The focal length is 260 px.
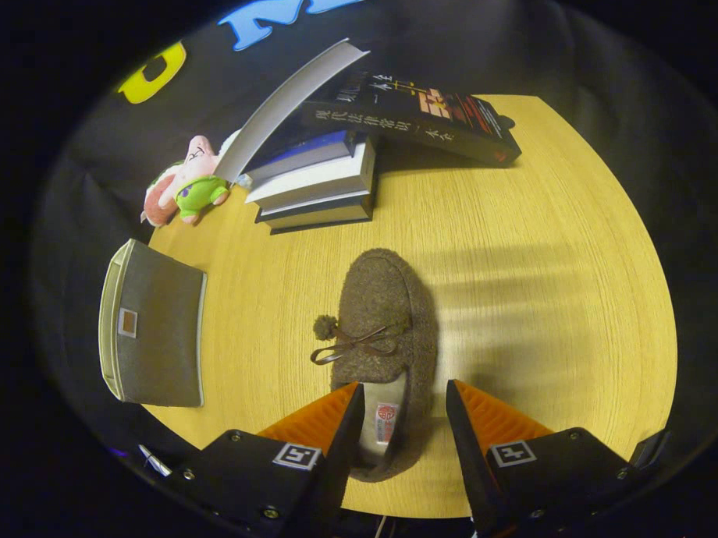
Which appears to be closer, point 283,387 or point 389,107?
point 389,107

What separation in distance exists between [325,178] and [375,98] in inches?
5.04

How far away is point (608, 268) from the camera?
0.177 metres

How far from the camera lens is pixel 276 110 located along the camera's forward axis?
219 millimetres

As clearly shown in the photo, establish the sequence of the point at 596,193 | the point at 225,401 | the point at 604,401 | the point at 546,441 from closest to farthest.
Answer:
1. the point at 546,441
2. the point at 604,401
3. the point at 596,193
4. the point at 225,401

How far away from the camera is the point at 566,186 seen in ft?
0.759

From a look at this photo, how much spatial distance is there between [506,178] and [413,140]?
0.131 meters

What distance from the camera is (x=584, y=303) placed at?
0.179 meters

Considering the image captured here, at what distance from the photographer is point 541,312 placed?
0.197 m

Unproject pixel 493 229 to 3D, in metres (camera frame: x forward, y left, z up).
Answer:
(0.252, -0.146, 0.053)

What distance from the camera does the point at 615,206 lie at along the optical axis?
0.632 ft

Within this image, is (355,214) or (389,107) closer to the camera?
(389,107)

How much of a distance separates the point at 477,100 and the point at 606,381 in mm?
488

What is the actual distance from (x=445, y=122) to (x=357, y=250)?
20.9 centimetres

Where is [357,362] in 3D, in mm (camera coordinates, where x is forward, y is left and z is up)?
(194, 4, -86)

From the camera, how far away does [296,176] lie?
0.990 feet

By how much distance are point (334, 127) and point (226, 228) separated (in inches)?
12.27

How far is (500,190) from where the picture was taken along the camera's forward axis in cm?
26.8

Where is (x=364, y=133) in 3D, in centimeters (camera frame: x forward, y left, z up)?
(29.0, 0.2, 20.1)

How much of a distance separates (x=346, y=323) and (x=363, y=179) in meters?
0.181

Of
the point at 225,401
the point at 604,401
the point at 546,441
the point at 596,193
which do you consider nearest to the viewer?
the point at 546,441

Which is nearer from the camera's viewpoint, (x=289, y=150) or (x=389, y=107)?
(x=389, y=107)

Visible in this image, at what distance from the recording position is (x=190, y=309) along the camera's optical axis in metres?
0.366
